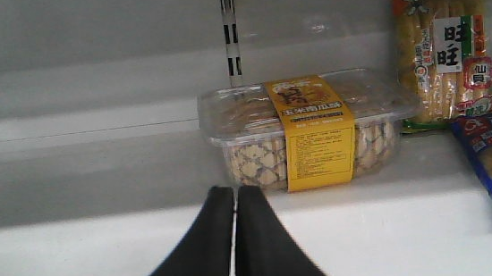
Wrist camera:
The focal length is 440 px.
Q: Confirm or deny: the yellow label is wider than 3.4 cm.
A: Yes.
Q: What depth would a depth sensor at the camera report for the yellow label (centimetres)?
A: 45.5 cm.
